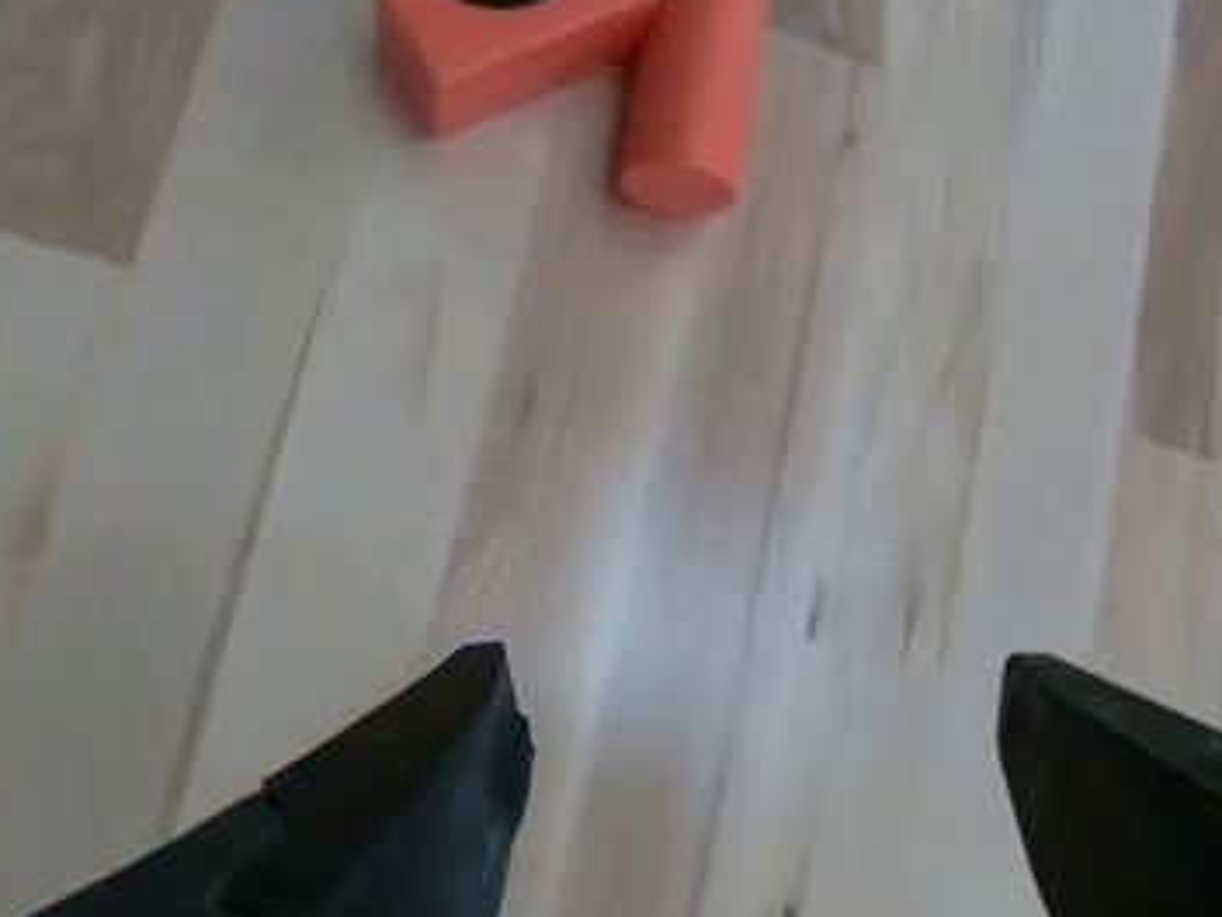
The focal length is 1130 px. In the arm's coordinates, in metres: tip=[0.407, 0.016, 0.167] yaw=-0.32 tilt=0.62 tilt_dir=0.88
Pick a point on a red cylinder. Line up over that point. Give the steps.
Red cylinder: at (692, 81)
Going straight down, the gripper lands at: (534, 730)
Error right in the image ≈ 0.028 m
Error up in the image ≈ 0.154 m
Image right, in the arm's axes = (cos(yaw), sin(yaw)) = (cos(-0.32), sin(-0.32)) = (0.949, -0.315)
Image up, in the arm's axes = (-sin(yaw), cos(yaw)) = (0.315, 0.949)
Move = error right × image right + error up × image up = 0.028 × (0.949, -0.315) + 0.154 × (0.315, 0.949) = (0.075, 0.137) m
Goal = tip + move = (0.407, 0.016) + (0.075, 0.137) = (0.482, 0.153) m
Length of the move = √(0.075² + 0.137²) = 0.156 m
Already lined up (within 0.02 m)? 0.156 ≥ 0.02, so no
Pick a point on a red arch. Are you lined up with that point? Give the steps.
Red arch: at (519, 36)
Going straight down, the gripper lands at: (534, 730)
Error right in the image ≈ -0.014 m
Error up in the image ≈ 0.158 m
Image right, in the arm's axes = (cos(yaw), sin(yaw)) = (cos(-0.32), sin(-0.32)) = (0.949, -0.315)
Image up, in the arm's axes = (-sin(yaw), cos(yaw)) = (0.315, 0.949)
Move = error right × image right + error up × image up = -0.014 × (0.949, -0.315) + 0.158 × (0.315, 0.949) = (0.036, 0.154) m
Goal = tip + move = (0.407, 0.016) + (0.036, 0.154) = (0.443, 0.170) m
Length of the move = √(0.036² + 0.154²) = 0.158 m
Lined up (within 0.02 m)? 0.158 ≥ 0.02, so no
